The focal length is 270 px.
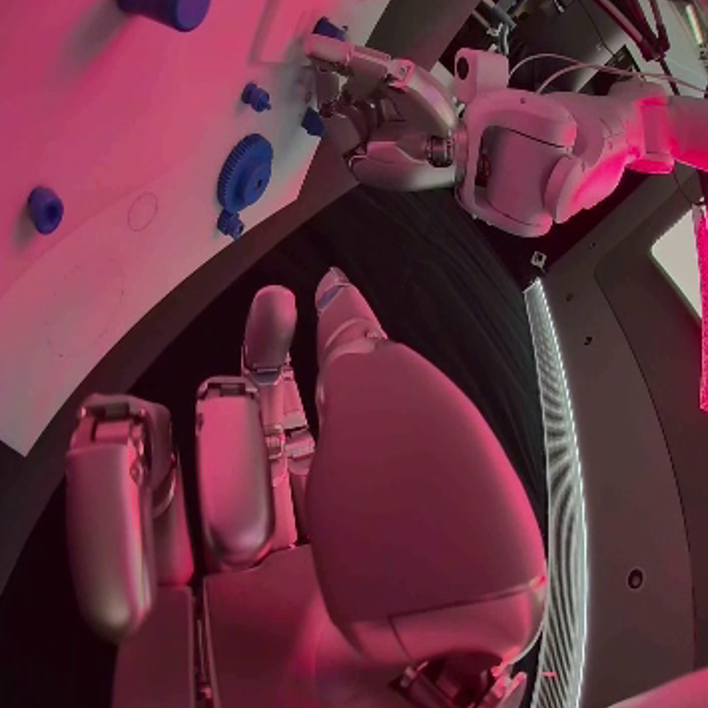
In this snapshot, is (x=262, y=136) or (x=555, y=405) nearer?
(x=262, y=136)

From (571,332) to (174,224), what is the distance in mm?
2538

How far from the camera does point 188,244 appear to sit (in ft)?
0.663

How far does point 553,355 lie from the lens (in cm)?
180.8

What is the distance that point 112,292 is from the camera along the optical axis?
139 mm

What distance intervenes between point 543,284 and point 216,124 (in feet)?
9.949

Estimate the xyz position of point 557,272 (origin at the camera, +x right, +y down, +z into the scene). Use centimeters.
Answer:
(208.5, -71.1, 229.3)

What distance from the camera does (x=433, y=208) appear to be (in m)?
1.803

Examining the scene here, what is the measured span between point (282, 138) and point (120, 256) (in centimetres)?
17.7

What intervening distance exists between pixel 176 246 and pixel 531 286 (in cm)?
303.4

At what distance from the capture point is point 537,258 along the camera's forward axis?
2.340m

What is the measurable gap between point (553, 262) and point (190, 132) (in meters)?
3.200

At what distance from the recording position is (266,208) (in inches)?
11.95

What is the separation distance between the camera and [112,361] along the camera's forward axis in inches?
7.21

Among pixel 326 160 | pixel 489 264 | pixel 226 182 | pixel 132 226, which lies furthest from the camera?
pixel 489 264

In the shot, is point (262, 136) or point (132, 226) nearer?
point (132, 226)

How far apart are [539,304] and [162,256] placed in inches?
111.38

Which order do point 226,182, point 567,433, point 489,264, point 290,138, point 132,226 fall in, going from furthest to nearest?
point 489,264
point 567,433
point 290,138
point 226,182
point 132,226

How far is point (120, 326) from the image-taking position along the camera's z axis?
6.46 inches

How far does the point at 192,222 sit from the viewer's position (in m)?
0.189

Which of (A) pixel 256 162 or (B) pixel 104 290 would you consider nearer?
(B) pixel 104 290

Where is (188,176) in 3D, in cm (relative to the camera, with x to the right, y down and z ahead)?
(-11.4, -10.3, 15.4)

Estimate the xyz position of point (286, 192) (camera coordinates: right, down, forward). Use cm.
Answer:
(-8.7, -17.2, 32.7)
